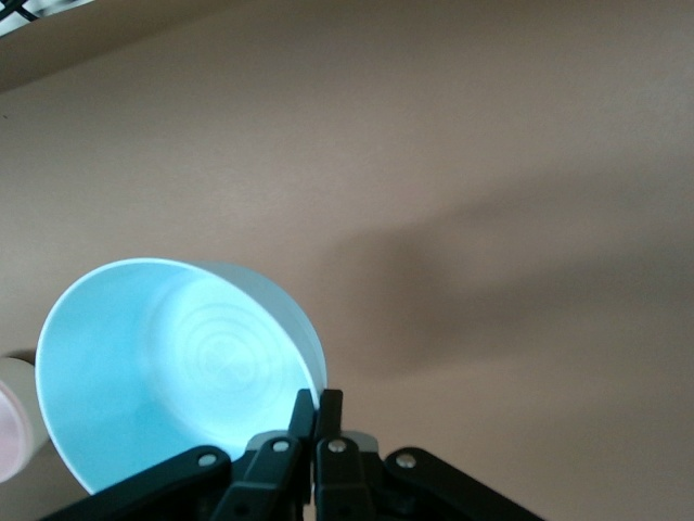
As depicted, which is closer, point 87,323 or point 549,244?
point 87,323

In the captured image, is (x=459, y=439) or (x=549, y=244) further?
(x=459, y=439)

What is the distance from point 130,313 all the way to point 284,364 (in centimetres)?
7.3

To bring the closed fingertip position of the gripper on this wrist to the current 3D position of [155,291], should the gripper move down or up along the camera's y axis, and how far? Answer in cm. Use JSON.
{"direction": "up", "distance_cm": 4.6}

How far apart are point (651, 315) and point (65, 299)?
0.368 m

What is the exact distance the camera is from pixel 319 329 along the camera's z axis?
361 mm

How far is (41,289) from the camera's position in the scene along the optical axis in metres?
0.408

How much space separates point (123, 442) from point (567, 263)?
0.305m

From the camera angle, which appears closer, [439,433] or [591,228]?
[591,228]

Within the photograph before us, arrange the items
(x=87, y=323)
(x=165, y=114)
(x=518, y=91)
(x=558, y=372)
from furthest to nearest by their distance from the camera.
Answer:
(x=165, y=114) → (x=558, y=372) → (x=518, y=91) → (x=87, y=323)

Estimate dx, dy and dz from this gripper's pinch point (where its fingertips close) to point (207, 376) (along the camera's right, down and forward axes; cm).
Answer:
(-5.7, -0.5, 3.7)

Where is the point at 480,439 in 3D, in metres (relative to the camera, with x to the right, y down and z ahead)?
(0.111, 0.149, 0.353)

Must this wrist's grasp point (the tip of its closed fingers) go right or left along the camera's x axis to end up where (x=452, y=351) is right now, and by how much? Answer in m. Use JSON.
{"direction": "right", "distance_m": 0.095}

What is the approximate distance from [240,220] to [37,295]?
9.12 inches

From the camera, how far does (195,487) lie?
0.101 metres

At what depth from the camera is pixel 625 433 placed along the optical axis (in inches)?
13.00

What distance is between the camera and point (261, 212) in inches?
13.86

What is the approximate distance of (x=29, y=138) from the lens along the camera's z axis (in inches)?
14.97

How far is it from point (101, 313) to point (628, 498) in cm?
40.7

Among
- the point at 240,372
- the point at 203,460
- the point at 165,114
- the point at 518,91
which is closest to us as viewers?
the point at 203,460

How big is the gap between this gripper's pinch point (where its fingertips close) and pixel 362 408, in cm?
21.5

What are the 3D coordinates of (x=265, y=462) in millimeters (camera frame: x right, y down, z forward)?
(-22, 53, 109)

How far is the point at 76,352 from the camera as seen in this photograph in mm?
172

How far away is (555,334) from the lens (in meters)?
0.326

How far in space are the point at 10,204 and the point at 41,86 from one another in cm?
11.7

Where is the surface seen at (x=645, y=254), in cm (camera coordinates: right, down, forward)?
(21.7, -0.6, 30.4)

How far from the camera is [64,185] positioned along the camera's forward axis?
38.2 cm
